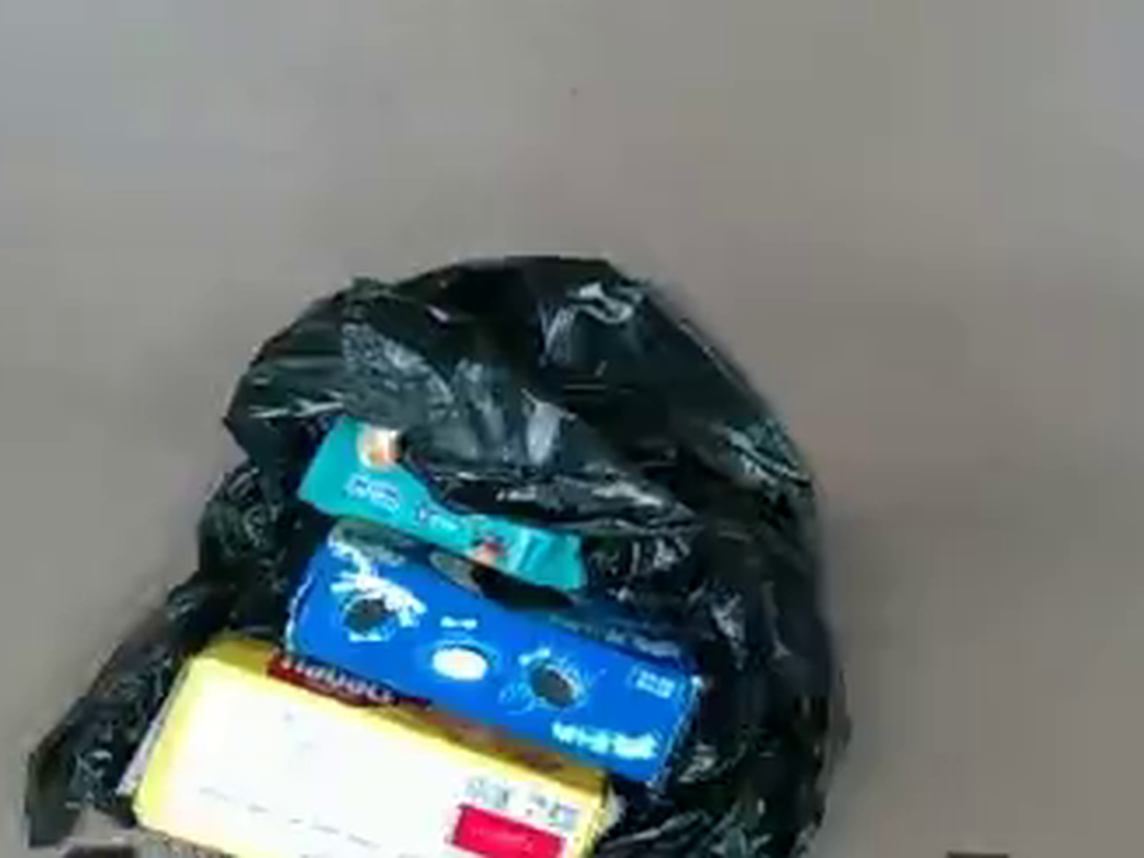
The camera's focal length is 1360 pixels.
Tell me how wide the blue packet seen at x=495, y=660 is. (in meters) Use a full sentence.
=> A gripper closing on the blue packet seen at x=495, y=660 needs an opening of about 0.056 meters.
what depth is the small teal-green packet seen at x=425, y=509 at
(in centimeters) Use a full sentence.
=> The small teal-green packet seen at x=425, y=509 appears at a camera distance of 56.1 centimeters.
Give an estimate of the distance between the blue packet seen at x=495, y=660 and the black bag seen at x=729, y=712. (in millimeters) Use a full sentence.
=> Measured in 3D, the distance from the blue packet seen at x=495, y=660 to the black bag seen at x=729, y=712 is 120 millimeters.
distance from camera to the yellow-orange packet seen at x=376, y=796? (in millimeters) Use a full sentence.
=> The distance from the camera to the yellow-orange packet seen at x=376, y=796 is 629 millimeters.
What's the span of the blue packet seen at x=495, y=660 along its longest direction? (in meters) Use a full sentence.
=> The physical length of the blue packet seen at x=495, y=660 comes to roughly 0.177 meters.
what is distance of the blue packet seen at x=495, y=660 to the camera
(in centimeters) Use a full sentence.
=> The camera is separated from the blue packet seen at x=495, y=660 by 59.1 centimeters.
